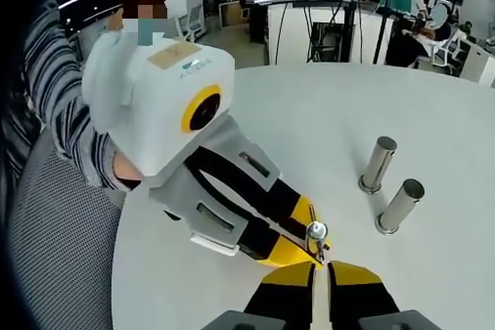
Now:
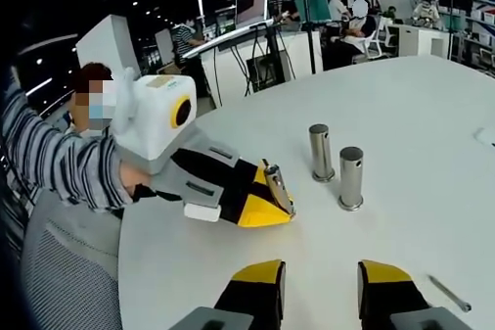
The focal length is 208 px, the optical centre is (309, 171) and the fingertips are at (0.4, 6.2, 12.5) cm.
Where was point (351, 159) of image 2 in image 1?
[412, 195]
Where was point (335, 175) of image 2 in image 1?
[380, 191]
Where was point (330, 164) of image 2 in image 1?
[381, 178]
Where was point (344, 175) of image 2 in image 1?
[395, 203]
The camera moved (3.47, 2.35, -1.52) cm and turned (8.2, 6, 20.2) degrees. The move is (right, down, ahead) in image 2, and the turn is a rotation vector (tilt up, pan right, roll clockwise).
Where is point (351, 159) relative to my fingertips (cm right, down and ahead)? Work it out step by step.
Match in image 1: (412, 195)
Lens distortion: too large to triangulate
Depth ≈ 16.5 cm
Right of the camera = (x − centre x) × depth / focal length = (351 − 309) × 16.5 / 208 = 3.3 cm
Down from the camera = (y − centre y) × depth / focal length = (159 − 171) × 16.5 / 208 = -1.0 cm
From the fingertips = (right, down, depth) − fingertips = (3.3, -1.0, 16.5) − (0.4, 6.2, 12.5) = (2.9, -7.2, 4.0) cm
Between the fingers? no
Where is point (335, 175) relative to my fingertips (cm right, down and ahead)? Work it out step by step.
Match in image 1: (380, 191)
Lens distortion: too large to triangulate
Depth ≈ 24.4 cm
Right of the camera = (x − centre x) × depth / focal length = (335 − 309) × 24.4 / 208 = 3.0 cm
Down from the camera = (y − centre y) × depth / focal length = (175 − 171) × 24.4 / 208 = 0.5 cm
From the fingertips = (right, down, depth) − fingertips = (3.0, 0.5, 24.4) − (0.4, 6.2, 12.5) = (2.6, -5.7, 11.9) cm
Between the fingers? no
